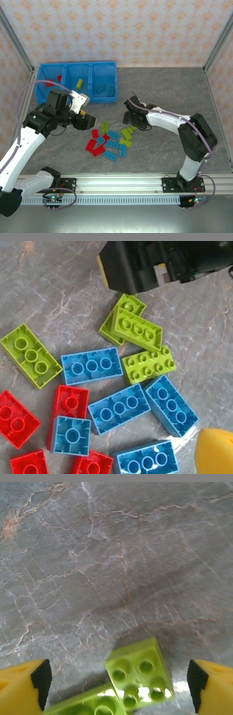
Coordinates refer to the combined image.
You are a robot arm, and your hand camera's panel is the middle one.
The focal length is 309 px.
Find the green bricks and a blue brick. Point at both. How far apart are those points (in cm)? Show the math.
Green bricks: pixel (137, 331), depth ≈ 36.4 cm
Blue brick: pixel (147, 461), depth ≈ 31.6 cm
Gap across the image ≈ 13.4 cm
Depth gap = 36.4 − 31.6 = 4.8 cm
Distance = √(gap across the image² + depth gap²) = √(13.4² + 4.8²) = 14.2 cm
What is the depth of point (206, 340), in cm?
40.3
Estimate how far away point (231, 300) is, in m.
0.44
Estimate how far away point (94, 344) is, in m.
0.36
